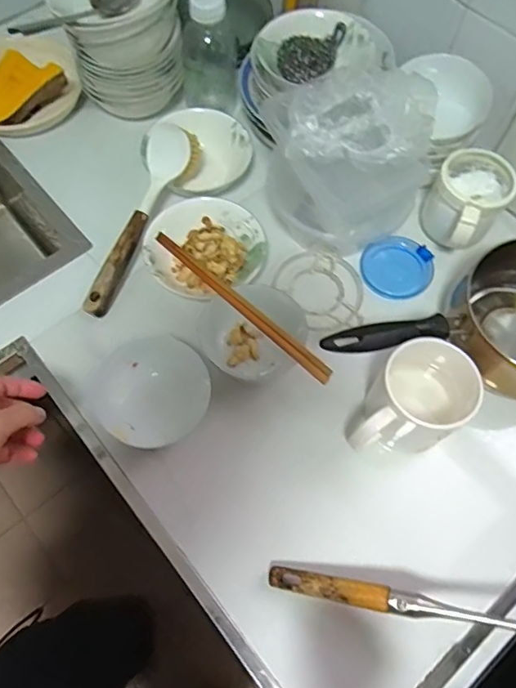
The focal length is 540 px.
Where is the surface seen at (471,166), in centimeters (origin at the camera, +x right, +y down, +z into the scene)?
(25.2, -21.1, 65.2)

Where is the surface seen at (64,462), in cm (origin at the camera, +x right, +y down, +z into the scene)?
(-47.6, 29.2, 129.7)

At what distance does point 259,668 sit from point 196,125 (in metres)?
0.62

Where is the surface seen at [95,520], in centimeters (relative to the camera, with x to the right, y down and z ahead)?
(-41.8, 45.4, 135.5)

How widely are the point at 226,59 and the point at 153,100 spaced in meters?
0.11

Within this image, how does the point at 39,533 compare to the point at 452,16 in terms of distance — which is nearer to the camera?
the point at 452,16

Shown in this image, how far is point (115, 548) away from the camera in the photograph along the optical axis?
1374 millimetres

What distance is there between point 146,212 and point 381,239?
0.927 ft

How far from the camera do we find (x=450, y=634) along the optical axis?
0.49m

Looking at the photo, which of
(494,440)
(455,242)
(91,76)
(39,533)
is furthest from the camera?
(39,533)

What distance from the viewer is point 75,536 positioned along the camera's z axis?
133.7 centimetres

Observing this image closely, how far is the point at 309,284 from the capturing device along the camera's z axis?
706 mm

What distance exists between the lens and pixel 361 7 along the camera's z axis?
2.347ft

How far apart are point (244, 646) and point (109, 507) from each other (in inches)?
38.49

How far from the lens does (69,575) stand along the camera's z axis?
52.36 inches

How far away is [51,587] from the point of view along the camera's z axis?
4.298 ft

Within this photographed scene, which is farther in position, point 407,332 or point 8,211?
point 8,211

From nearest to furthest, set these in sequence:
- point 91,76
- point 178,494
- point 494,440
1. point 178,494
2. point 91,76
3. point 494,440

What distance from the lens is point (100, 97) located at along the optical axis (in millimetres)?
721

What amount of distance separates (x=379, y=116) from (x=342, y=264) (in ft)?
0.56

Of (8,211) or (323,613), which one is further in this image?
(8,211)

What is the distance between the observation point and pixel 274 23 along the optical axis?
637mm

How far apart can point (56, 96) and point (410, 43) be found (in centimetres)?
47.1
